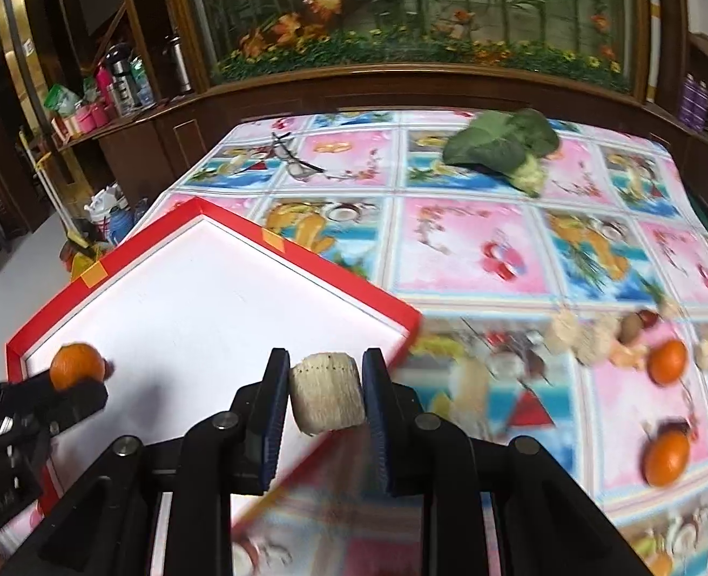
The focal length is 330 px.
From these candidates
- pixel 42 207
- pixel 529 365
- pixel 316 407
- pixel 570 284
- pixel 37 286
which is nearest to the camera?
pixel 316 407

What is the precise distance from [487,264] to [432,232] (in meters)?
0.055

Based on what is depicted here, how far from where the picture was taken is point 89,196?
4.656 ft

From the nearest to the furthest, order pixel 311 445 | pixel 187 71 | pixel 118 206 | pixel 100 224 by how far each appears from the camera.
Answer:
1. pixel 311 445
2. pixel 187 71
3. pixel 118 206
4. pixel 100 224

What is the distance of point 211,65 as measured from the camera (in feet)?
3.283

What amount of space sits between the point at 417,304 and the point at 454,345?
0.040 metres

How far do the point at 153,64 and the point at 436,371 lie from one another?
148.4cm

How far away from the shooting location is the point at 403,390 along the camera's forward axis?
9.3cm

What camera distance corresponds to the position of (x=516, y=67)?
83.9 cm

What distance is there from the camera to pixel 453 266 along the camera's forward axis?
0.244 m

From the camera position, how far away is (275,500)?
0.451 feet

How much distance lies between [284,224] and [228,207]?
0.085 metres

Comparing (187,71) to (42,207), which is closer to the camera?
(187,71)

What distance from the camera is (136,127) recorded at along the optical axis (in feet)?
3.294

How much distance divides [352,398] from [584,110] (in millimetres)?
1268

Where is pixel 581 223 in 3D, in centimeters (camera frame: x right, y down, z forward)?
(22.6, -6.0, 26.8)

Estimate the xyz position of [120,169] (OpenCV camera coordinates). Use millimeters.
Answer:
(-1061, -540, 1177)

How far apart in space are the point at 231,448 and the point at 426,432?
0.046m

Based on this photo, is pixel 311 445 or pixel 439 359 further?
pixel 439 359

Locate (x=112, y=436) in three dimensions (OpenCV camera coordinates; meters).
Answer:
(-0.149, 0.096, 0.154)

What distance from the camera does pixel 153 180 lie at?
1.205 metres

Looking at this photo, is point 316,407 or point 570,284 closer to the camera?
point 316,407

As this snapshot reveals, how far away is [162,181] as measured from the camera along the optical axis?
1205 mm
